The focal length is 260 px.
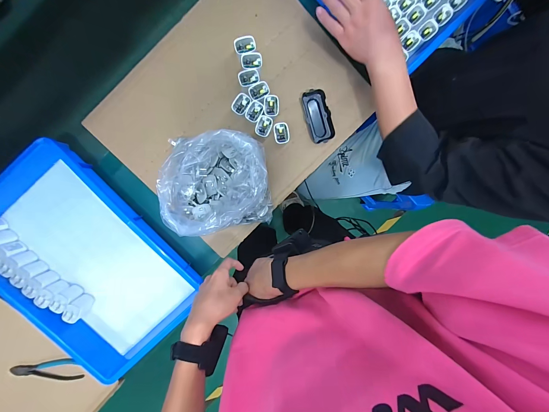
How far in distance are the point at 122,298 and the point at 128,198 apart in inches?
9.41

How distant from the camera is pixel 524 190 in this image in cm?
40.0

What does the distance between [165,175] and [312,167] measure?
322 millimetres

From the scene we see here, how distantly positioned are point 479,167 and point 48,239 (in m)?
0.870

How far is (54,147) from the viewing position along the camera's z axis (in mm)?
503

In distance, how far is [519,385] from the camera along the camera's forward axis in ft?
0.496

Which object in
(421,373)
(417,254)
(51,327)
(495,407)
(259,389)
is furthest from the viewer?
(51,327)

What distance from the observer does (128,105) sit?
56.3 centimetres

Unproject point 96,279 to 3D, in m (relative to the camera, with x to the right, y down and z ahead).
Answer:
(-0.407, 0.168, 0.595)

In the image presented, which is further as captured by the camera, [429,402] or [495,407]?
[429,402]

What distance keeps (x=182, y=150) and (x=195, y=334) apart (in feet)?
0.988

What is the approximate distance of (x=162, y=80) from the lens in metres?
0.564

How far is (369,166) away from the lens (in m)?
0.803

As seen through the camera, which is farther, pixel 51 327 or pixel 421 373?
pixel 51 327

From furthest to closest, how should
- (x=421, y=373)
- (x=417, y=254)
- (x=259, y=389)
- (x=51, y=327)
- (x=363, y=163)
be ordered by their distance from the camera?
1. (x=363, y=163)
2. (x=51, y=327)
3. (x=259, y=389)
4. (x=417, y=254)
5. (x=421, y=373)

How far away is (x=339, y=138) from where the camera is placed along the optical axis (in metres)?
0.601

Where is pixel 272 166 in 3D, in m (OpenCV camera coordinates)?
(-0.004, -0.092, 0.599)

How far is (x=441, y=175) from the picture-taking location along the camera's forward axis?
1.552ft

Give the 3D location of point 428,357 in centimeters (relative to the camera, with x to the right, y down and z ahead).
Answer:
(12.3, 12.1, 20.8)

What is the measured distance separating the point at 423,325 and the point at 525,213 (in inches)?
13.01

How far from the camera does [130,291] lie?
2.032 feet

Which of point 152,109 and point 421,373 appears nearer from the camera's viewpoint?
point 421,373

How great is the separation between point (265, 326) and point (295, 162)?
357 millimetres
